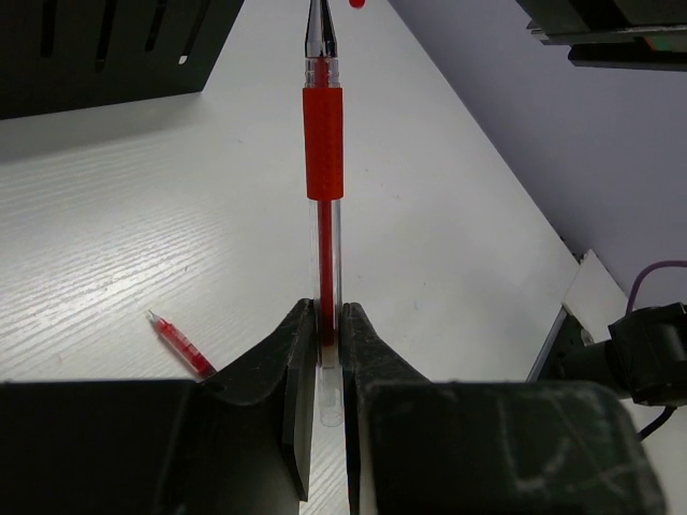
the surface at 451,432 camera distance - 3.2cm
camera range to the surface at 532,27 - 11.9cm
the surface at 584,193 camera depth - 65.8cm
